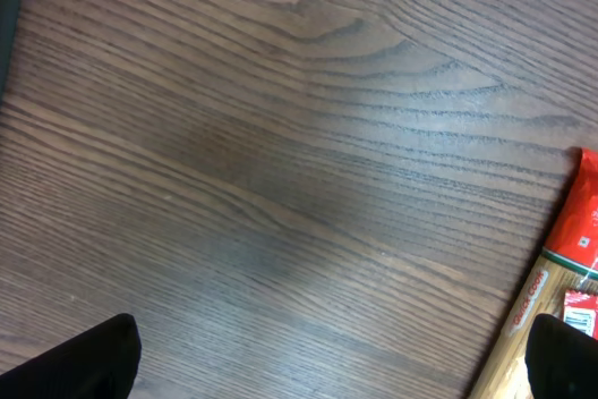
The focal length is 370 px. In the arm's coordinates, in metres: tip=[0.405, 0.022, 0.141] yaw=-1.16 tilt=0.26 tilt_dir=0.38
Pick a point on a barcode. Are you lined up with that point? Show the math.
Barcode: at (579, 317)
Where the gripper would land: (324, 213)
Offset right in the picture: about 0.150 m
Offset up in the picture: about -0.053 m
Picture right, in the arm's axes = (cos(yaw), sin(yaw)) = (cos(-1.16), sin(-1.16)) = (0.399, -0.917)
Picture up, in the arm's axes = (-sin(yaw), cos(yaw)) = (0.917, 0.399)
Move = offset right * picture right + offset up * picture up = 0.150 * (0.399, -0.917) + (-0.053) * (0.917, 0.399) = (0.011, -0.159) m
Target = tip + move = (0.405, 0.022) + (0.011, -0.159) = (0.416, -0.137) m
Distance to move = sqrt(0.011^2 + (-0.159)^2) = 0.159 m
Lined up (within 0.02 m)? 0.159 >= 0.02, so no
